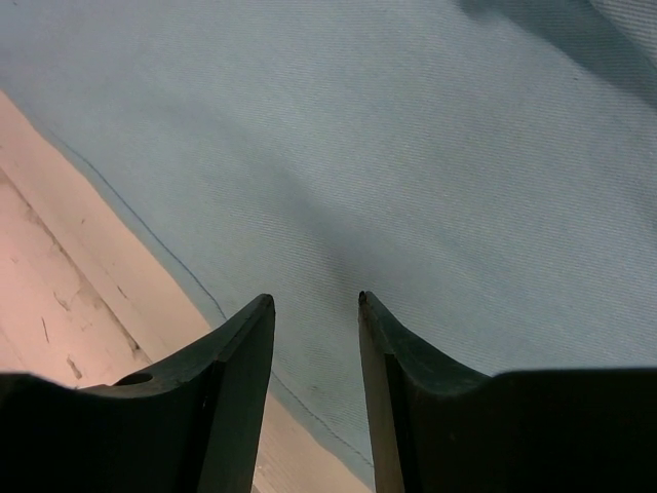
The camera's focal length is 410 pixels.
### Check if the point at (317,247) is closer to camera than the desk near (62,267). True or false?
true

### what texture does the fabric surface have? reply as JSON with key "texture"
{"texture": "fine woven ribbing"}

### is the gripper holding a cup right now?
No, there is nothing between the gripper's fingers.

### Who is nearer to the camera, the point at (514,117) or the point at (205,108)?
the point at (514,117)

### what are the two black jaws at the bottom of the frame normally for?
They're for grasping and holding objects.

